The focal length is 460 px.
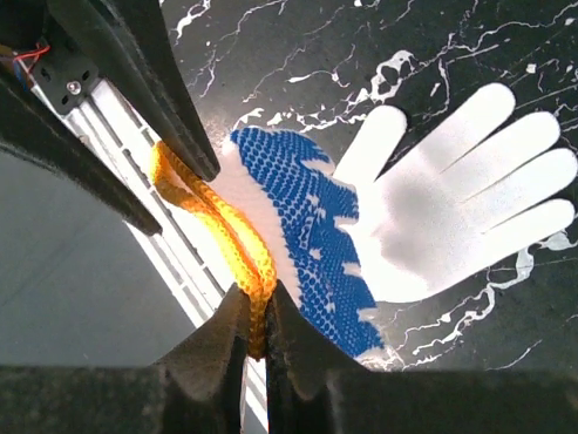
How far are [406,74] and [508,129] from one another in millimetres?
85

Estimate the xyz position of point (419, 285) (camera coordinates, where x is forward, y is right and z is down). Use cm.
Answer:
(36.7, 10.3, 5.4)

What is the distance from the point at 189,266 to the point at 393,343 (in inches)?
7.81

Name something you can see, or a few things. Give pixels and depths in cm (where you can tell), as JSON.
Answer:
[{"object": "blue-and-white glove", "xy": [361, 223]}, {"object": "orange cuff", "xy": [232, 241], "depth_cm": 12.9}]

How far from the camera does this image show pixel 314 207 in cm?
20.7

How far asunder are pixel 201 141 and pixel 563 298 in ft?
1.05

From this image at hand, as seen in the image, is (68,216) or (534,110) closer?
(534,110)

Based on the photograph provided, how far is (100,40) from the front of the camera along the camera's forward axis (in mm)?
105

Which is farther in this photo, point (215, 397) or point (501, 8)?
point (501, 8)

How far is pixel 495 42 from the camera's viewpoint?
338 millimetres

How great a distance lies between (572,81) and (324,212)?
8.95 inches

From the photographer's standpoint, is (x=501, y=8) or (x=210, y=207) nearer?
(x=210, y=207)

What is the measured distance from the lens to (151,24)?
101mm

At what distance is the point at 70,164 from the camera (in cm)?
10.2

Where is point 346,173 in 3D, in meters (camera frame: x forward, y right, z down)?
(0.373, 0.046, -0.035)

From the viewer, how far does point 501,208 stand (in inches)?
13.52

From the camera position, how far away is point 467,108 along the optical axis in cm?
34.5

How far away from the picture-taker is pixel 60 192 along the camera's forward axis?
1.558 feet
